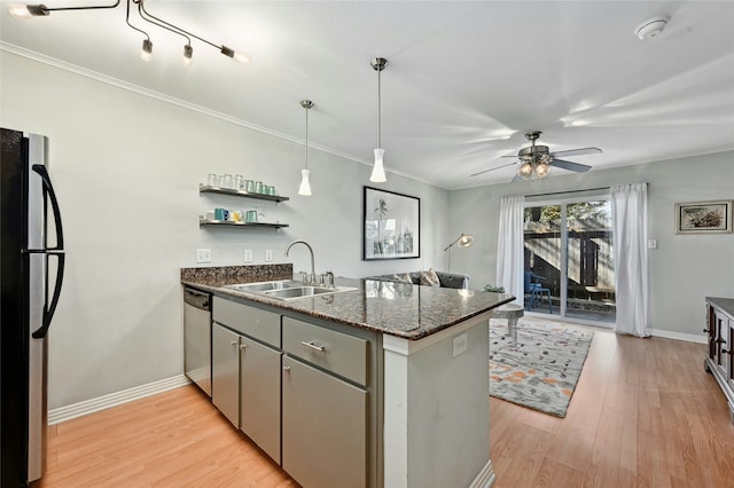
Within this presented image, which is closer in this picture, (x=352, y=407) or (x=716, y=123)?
(x=352, y=407)

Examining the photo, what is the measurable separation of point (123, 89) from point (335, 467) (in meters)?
2.93

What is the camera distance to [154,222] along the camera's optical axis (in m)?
2.47

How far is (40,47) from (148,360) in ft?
7.39

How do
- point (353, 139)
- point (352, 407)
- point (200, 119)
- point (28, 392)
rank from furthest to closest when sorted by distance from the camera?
point (353, 139) > point (200, 119) > point (28, 392) > point (352, 407)

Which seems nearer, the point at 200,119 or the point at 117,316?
the point at 117,316

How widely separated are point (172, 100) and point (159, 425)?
8.17 ft

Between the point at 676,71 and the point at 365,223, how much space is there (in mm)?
3221

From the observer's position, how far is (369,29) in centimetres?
171

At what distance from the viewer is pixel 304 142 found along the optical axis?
11.6 ft

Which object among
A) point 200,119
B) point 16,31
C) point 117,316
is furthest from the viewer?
point 200,119

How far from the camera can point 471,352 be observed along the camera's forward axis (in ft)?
4.83

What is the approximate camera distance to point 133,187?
238 cm

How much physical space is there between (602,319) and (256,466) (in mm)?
5357

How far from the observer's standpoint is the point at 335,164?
3.93 m

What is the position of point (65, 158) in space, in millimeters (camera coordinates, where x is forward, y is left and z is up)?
(2098, 2066, 586)

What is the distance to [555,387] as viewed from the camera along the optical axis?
2619 millimetres

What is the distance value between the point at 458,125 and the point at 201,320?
291 centimetres

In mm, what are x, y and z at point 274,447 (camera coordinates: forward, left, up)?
(1597, 482, -1063)

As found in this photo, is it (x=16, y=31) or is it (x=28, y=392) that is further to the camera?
(x=16, y=31)

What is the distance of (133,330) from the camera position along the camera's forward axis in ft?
7.81

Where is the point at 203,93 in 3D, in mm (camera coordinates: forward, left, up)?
(2482, 1327, 1225)

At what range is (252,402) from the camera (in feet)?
5.75
